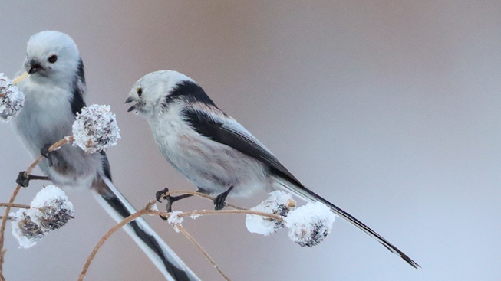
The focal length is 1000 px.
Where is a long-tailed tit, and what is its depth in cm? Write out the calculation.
Location: (216, 144)
Endpoints: (133, 89), (418, 265)
Size in pixels = sqrt((418 - 133)^2 + (265 - 89)^2) = 335 px
Actual size: about 13.8 cm
Depth = focal length * actual size / size in pixels = 1000 * 13.8 / 335 = 41.2 cm
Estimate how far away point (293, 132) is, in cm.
57.3
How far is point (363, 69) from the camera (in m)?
0.584
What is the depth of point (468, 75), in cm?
57.6
